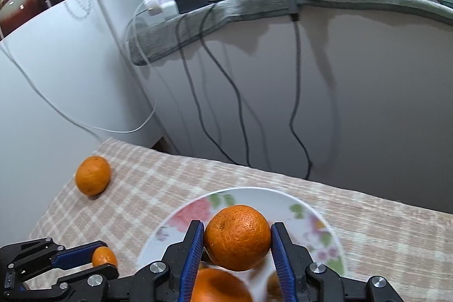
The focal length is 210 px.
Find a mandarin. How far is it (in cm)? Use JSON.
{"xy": [238, 237], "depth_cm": 10.5}
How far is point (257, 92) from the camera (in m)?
0.38
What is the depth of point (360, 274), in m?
0.14
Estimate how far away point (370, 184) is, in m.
0.39
